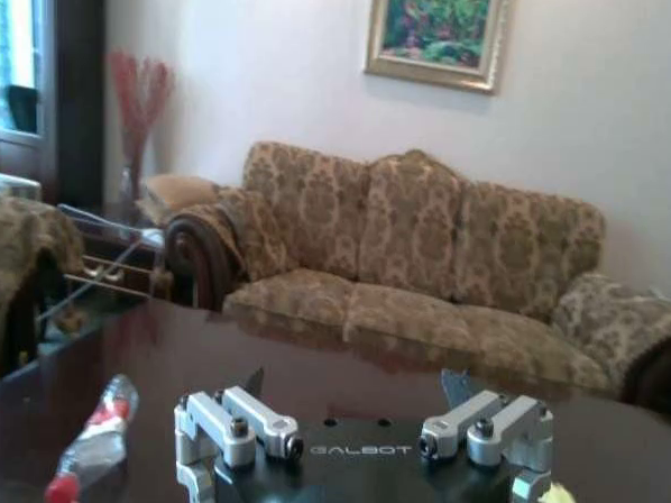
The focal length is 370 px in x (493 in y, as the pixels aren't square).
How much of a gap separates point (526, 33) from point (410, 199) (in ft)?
3.435

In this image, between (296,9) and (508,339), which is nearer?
(508,339)

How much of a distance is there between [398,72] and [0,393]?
7.177 feet

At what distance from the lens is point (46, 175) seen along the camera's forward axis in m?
2.233

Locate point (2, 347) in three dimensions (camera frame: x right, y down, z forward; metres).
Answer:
(-1.020, 0.221, 1.091)

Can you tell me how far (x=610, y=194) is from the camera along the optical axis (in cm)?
221.4

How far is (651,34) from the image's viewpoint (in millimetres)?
2118

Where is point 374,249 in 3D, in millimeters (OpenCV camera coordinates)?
(218, -7, 2089)

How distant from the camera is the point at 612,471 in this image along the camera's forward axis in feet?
2.526

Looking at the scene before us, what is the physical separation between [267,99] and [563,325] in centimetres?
198.6

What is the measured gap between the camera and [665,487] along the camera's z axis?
0.755 meters

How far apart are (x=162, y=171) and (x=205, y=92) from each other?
0.520 meters

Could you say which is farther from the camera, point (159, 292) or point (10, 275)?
point (159, 292)

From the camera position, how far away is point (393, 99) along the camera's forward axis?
2.327 metres

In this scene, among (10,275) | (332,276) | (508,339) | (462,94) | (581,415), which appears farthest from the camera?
(462,94)

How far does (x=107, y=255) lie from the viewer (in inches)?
69.17

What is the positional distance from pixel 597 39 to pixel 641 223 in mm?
860

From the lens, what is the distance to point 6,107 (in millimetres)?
2248

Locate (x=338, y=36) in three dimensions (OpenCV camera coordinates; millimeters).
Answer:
(15, -1024, 2330)

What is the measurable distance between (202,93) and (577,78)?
7.736ft

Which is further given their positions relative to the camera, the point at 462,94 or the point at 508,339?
the point at 462,94

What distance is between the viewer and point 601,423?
95.2cm

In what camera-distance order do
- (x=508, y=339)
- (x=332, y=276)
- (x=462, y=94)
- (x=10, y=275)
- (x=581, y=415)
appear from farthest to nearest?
(x=462, y=94)
(x=332, y=276)
(x=508, y=339)
(x=10, y=275)
(x=581, y=415)
